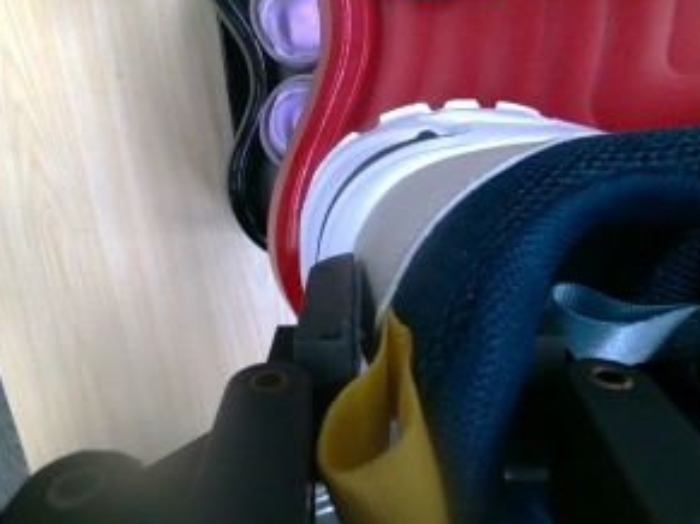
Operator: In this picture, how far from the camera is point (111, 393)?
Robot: 49.4 cm
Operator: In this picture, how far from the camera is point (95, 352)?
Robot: 48.2 cm
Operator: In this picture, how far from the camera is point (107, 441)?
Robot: 50.3 cm
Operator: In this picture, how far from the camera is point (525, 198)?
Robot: 8.5 cm
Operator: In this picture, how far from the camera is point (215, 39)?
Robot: 45.0 cm
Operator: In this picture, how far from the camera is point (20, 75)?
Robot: 41.8 cm
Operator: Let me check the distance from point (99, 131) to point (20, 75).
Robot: 6.8 cm
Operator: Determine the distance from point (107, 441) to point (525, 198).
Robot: 52.6 cm
